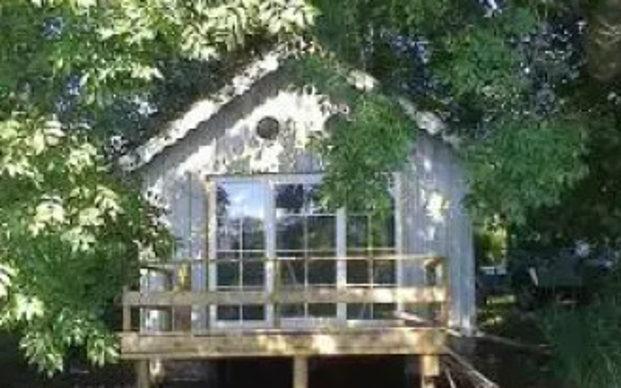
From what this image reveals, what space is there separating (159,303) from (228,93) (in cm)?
327

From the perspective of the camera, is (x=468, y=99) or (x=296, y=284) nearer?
(x=468, y=99)

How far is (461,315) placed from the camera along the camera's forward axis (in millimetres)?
16435

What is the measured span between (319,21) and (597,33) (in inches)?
116

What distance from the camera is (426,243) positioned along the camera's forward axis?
16362mm

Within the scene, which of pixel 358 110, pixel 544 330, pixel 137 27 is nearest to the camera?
pixel 137 27

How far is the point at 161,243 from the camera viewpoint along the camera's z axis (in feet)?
38.1

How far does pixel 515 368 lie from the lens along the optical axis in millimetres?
17154

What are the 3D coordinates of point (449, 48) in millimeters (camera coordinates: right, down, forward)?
(1183, -1237, 11275)

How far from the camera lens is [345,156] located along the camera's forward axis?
10.9 meters

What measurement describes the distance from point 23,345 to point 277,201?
22.8ft

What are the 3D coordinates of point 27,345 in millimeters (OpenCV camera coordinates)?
(-2113, 1130, 9818)

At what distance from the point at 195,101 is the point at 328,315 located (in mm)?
3116

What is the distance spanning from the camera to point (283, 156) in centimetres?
1652

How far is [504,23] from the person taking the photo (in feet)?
37.5

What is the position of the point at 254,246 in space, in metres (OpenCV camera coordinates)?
(-0.69, 0.66, 16.41)

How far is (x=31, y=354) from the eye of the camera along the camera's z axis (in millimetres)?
10041

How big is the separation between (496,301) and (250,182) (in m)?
9.62

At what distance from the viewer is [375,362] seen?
17502 millimetres

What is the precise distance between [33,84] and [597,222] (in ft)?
29.8

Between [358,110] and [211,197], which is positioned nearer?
[358,110]

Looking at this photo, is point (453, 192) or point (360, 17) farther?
point (453, 192)

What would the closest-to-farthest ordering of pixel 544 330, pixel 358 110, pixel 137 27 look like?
pixel 137 27 < pixel 358 110 < pixel 544 330
